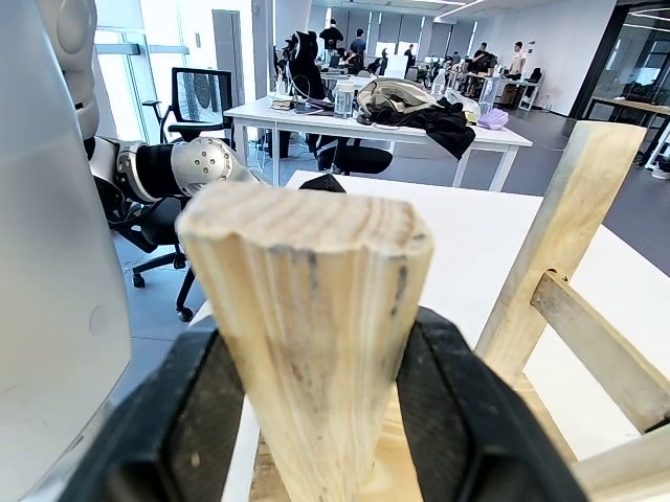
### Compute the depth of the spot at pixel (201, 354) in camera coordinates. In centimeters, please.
6.6 cm

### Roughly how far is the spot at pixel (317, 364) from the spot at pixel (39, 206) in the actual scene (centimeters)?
20.3 cm

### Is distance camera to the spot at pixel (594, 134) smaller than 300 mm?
yes

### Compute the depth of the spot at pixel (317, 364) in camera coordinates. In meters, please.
0.077 m

